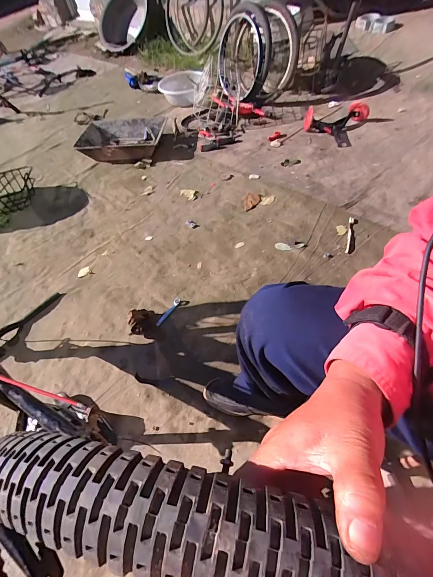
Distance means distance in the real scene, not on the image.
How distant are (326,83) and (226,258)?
118.3cm

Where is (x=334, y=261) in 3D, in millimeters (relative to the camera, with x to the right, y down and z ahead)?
(406, -92, 1031)

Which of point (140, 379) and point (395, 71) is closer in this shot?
point (140, 379)

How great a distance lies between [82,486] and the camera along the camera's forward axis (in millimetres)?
168

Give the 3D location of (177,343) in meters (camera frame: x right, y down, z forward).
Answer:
(-0.122, 0.170, 0.930)

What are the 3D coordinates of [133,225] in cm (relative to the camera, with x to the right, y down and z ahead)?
(-37.9, -28.9, 137.8)

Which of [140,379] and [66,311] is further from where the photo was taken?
[66,311]

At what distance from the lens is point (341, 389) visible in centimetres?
22.8

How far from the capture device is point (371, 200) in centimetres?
116.0

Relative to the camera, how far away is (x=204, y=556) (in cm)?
14.2

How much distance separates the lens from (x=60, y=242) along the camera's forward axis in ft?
4.284

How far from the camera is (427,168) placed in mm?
1195

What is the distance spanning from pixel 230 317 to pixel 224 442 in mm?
370

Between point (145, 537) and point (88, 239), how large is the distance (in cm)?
129.4

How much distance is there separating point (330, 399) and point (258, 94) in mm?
1847

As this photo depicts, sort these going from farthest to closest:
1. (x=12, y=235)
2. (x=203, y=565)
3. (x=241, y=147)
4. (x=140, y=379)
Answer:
(x=241, y=147) → (x=12, y=235) → (x=140, y=379) → (x=203, y=565)

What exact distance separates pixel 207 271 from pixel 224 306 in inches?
6.90

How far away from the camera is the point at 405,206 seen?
3.606 ft

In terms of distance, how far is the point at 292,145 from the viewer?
1.490m

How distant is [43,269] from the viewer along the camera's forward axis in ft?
3.917

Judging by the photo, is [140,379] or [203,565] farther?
[140,379]

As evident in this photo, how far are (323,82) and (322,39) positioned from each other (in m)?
0.213

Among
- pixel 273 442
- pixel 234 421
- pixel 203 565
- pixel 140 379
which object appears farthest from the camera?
pixel 140 379
